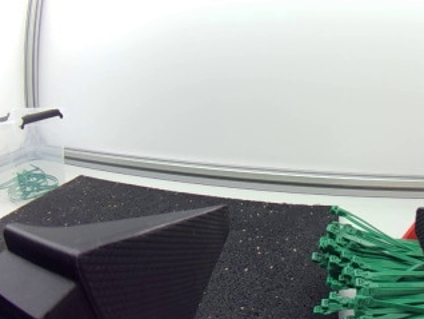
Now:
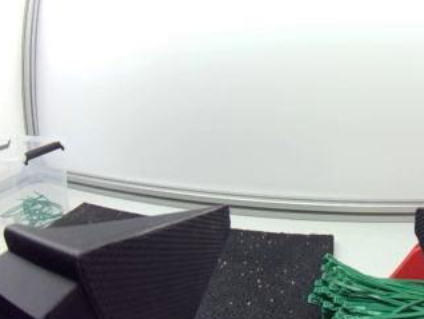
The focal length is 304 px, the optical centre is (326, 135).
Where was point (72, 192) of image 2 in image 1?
[69, 167]
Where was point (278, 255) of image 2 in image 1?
[278, 224]
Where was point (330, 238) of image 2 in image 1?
[334, 208]
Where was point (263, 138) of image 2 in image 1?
[267, 108]
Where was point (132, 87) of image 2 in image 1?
[136, 58]
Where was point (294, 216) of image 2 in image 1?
[296, 190]
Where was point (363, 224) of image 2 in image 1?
[368, 200]
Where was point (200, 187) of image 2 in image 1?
[200, 160]
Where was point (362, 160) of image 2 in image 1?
[367, 134]
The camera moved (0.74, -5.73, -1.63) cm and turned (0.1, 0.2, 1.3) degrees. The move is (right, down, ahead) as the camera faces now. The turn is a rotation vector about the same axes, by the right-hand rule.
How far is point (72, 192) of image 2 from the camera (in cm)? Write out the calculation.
Match in image 1: (69, 167)
Lens distortion: too large to triangulate
Estimated depth ~ 61.5 cm
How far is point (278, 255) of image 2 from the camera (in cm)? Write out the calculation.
Match in image 1: (278, 224)
Lens distortion: too large to triangulate
Estimated depth ~ 47.1 cm
